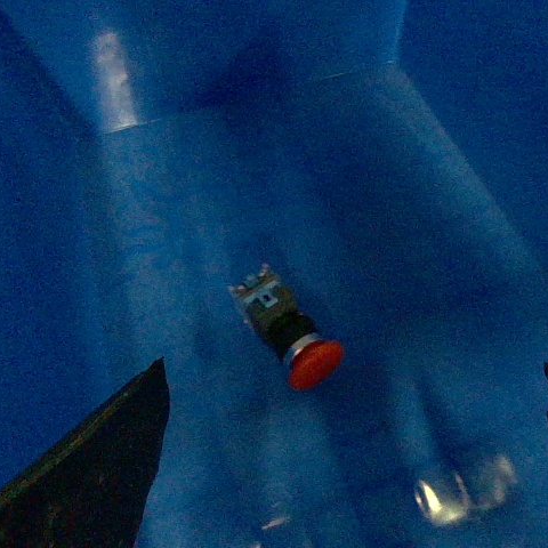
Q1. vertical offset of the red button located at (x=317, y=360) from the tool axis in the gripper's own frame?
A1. Move the gripper 9.7 centimetres down.

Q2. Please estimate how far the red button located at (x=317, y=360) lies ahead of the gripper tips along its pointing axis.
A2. Around 12.4 centimetres forward.

